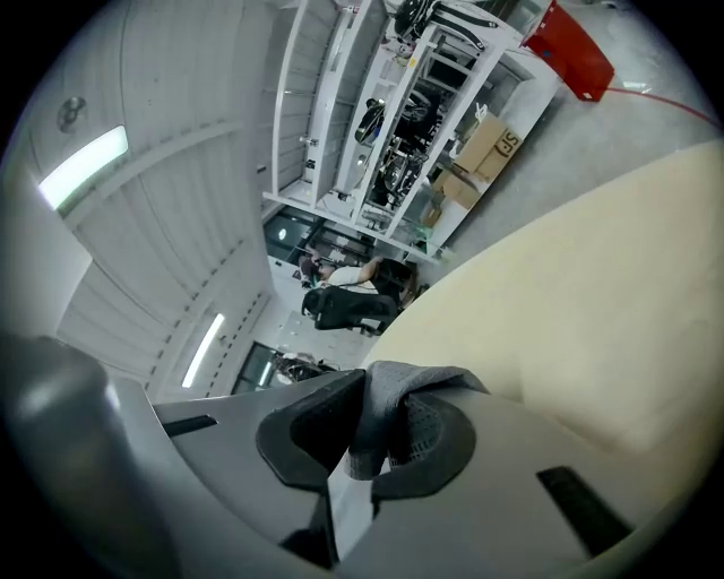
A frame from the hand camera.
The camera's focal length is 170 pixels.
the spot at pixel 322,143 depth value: 105.3 centimeters
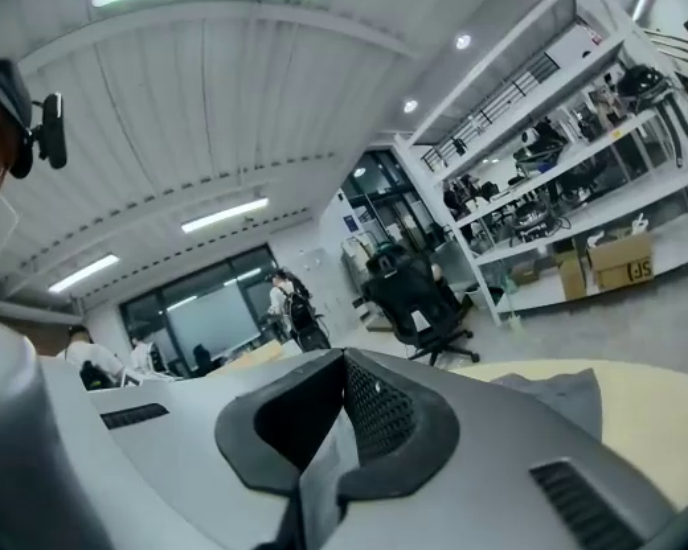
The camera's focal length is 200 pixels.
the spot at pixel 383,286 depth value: 146.0 centimeters
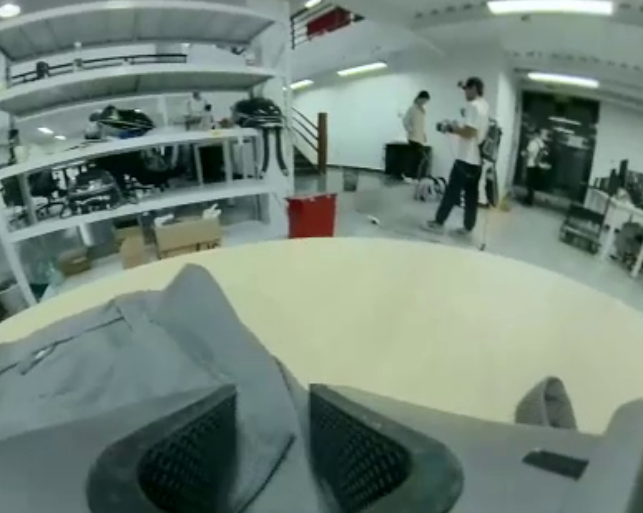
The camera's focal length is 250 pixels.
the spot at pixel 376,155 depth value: 543.5 centimeters
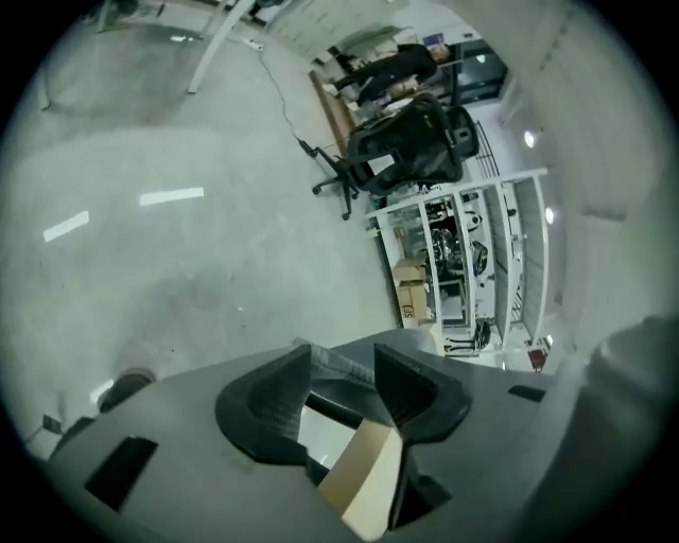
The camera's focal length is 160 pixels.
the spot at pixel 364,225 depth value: 172.9 centimeters
